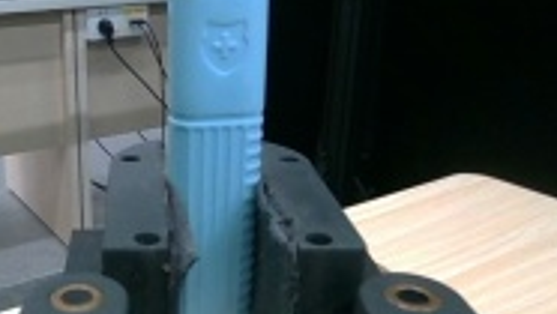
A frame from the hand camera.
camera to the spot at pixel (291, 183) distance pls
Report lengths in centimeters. about 9.6cm
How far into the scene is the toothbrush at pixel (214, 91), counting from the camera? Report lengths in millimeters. about 86mm
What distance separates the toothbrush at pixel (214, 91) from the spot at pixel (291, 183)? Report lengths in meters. about 0.019m
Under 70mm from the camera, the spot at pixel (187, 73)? no
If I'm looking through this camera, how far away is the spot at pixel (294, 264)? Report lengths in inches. about 3.1in
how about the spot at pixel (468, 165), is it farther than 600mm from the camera yes
